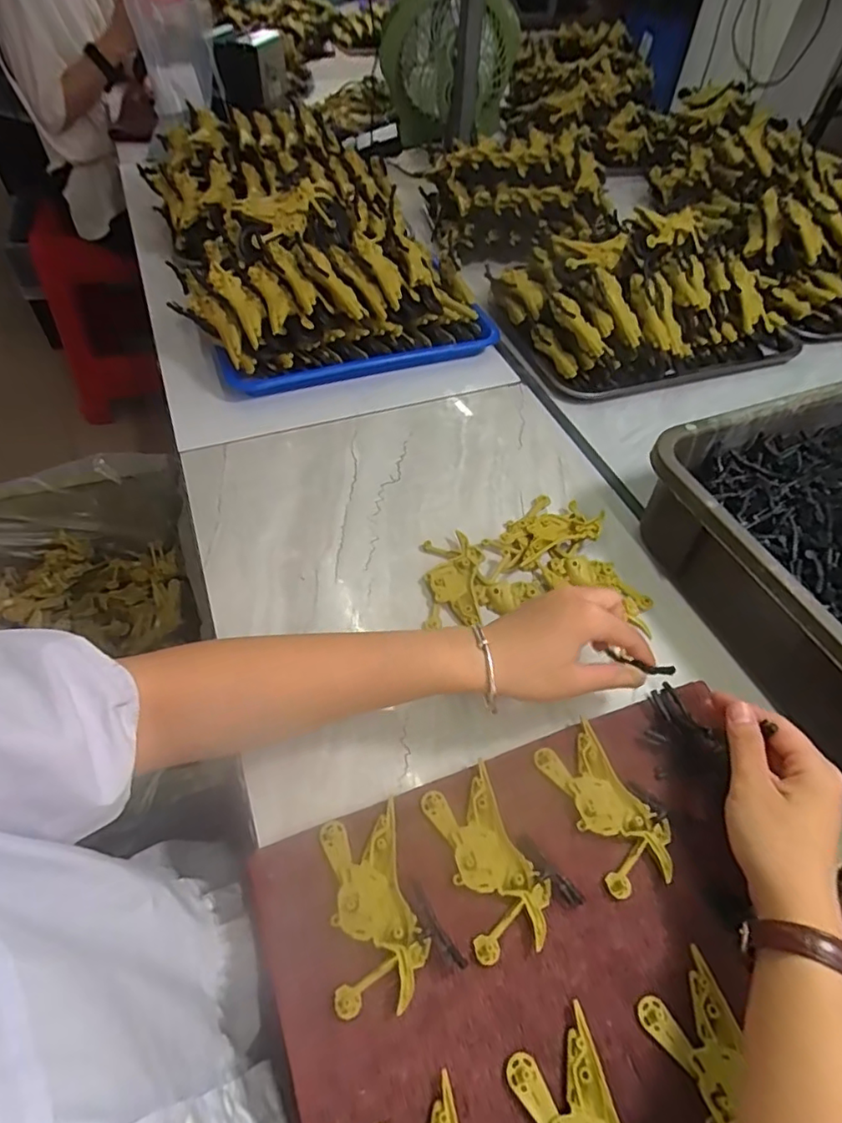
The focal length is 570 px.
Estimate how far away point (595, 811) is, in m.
0.37
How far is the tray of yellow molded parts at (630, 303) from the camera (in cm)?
71.1
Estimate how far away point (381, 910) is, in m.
0.33
